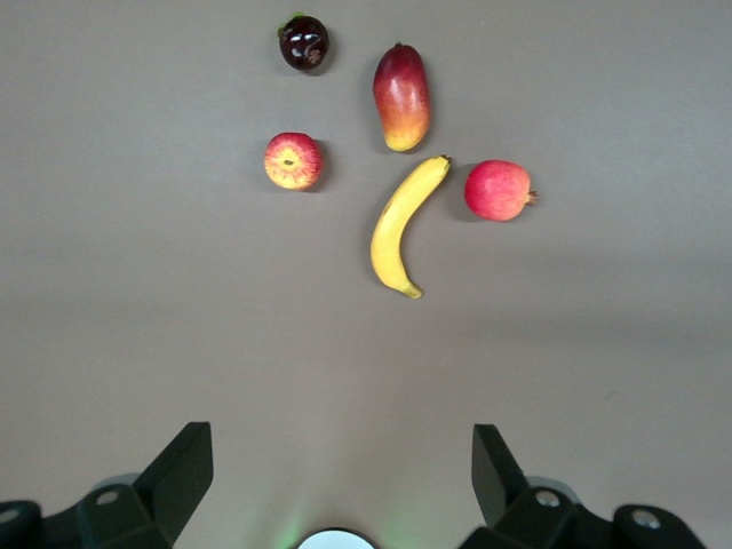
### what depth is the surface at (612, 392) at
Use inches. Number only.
24.8

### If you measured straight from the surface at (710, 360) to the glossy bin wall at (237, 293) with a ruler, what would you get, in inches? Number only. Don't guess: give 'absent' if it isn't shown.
absent

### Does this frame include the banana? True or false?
true

